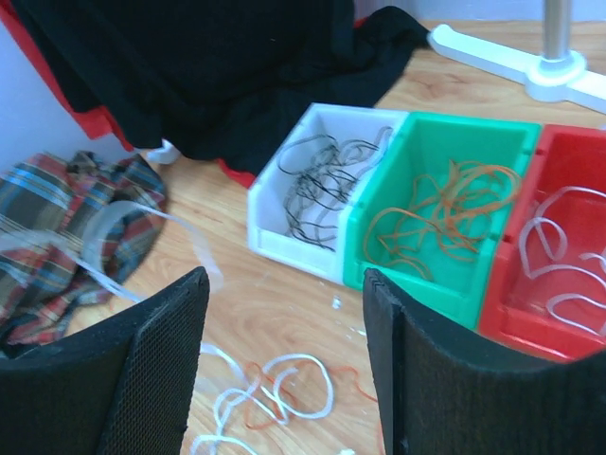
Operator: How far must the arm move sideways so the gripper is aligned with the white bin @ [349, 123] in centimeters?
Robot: For the white bin @ [349, 123]: 5.7 cm right.
